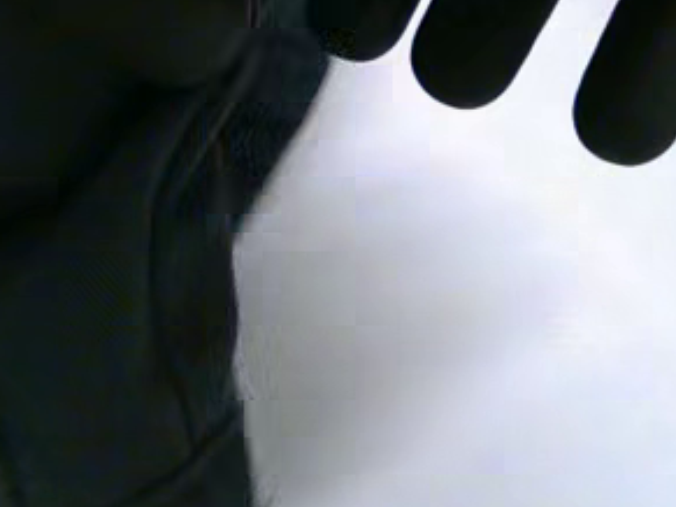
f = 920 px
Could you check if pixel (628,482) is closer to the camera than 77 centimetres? Yes.
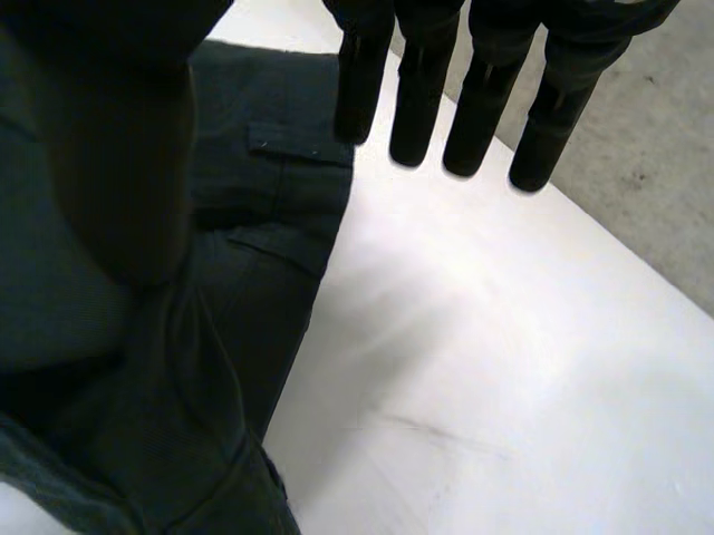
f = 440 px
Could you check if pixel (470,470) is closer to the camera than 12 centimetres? No.
